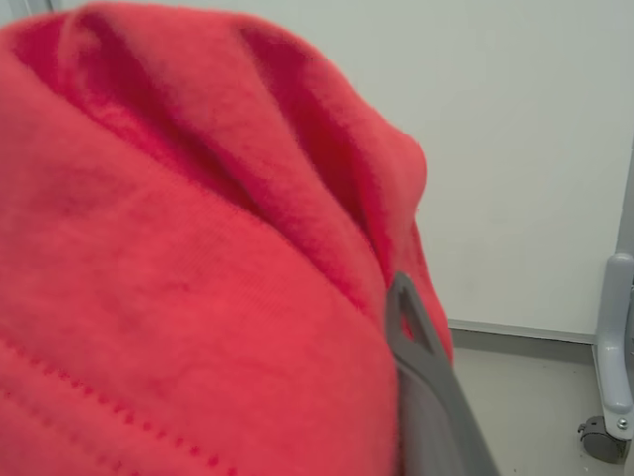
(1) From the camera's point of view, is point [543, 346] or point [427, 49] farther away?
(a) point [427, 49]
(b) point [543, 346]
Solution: b
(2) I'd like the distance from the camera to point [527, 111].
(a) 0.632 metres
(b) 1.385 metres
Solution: a
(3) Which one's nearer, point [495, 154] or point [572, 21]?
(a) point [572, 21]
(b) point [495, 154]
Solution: a
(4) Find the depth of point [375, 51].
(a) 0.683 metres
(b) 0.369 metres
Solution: a
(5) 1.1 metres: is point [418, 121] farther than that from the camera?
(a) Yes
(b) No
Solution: b
